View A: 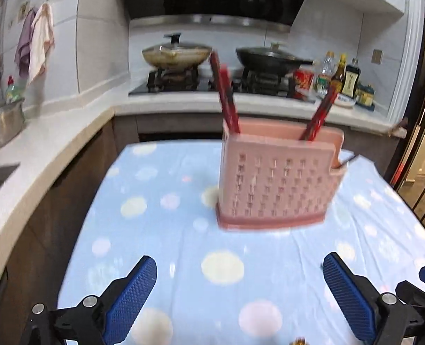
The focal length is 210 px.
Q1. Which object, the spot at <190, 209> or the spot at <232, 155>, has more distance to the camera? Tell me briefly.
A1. The spot at <190, 209>.

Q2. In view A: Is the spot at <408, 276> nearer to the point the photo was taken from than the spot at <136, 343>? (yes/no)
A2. No.

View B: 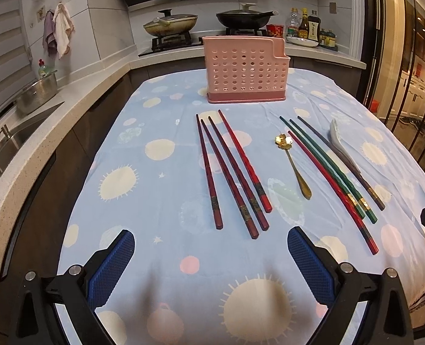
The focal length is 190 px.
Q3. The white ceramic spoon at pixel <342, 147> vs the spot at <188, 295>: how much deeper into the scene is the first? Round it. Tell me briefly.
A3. Approximately 11 cm.

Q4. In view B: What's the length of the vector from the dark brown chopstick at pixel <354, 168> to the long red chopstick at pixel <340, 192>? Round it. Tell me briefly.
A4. About 7 cm apart.

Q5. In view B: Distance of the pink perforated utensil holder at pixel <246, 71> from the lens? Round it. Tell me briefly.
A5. Somewhere near 34 cm.

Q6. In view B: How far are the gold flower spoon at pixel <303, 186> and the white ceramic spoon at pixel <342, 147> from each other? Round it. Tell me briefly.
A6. Roughly 12 cm in a straight line.

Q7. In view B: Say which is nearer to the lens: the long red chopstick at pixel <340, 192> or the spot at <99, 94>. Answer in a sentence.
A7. The long red chopstick at pixel <340, 192> is the nearer one.

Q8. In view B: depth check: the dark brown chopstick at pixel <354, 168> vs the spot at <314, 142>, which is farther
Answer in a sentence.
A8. The spot at <314, 142> lies farther out.

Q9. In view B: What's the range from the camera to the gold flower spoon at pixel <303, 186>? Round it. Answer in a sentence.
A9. The depth is 22 cm.

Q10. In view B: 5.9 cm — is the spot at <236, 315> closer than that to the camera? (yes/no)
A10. No.

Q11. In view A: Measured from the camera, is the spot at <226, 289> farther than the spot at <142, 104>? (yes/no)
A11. No.

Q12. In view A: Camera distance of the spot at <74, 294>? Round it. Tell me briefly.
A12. Around 20 cm.

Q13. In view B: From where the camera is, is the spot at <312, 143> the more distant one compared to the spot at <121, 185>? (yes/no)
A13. Yes.

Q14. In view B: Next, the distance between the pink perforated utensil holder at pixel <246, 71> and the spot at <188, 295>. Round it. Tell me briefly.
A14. Roughly 38 cm in a straight line.

